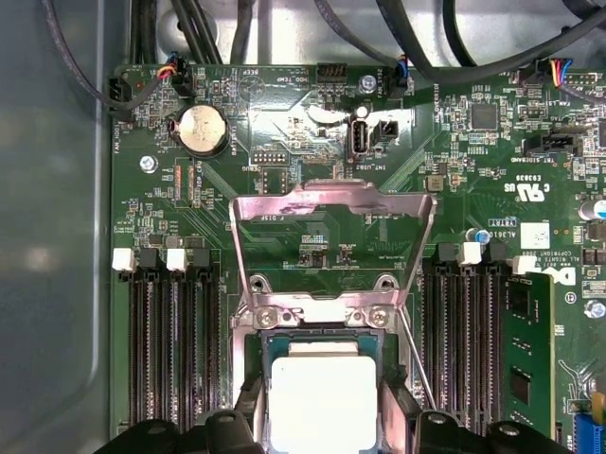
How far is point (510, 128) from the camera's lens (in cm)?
16.7

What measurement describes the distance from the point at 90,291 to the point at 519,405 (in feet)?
0.582

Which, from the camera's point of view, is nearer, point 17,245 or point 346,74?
point 17,245

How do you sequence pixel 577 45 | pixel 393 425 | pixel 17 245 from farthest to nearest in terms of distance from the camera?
1. pixel 577 45
2. pixel 393 425
3. pixel 17 245

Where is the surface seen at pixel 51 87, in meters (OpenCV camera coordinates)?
(-0.085, -0.049, 0.126)

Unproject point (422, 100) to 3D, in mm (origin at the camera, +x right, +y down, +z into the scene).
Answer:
(54, -58, 166)

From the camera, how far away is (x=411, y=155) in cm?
16.5

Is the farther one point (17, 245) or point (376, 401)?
point (376, 401)

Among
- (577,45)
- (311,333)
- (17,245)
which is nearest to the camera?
(17,245)

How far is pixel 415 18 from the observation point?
18.0cm

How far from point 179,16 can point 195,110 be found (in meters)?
0.054

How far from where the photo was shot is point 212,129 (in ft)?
0.514

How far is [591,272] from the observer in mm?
166

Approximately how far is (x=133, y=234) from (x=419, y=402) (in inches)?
5.67

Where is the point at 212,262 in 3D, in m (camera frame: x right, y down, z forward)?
(-0.036, 0.012, 0.154)

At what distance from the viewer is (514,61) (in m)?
0.158

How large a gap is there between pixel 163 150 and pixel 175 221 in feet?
0.103

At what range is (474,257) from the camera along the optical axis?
0.483 ft

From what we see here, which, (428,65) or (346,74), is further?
(346,74)

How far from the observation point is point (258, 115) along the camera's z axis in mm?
164

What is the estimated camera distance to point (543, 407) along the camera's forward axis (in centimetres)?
13.4

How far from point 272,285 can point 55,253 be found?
0.081 m

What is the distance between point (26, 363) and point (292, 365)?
9.0 centimetres
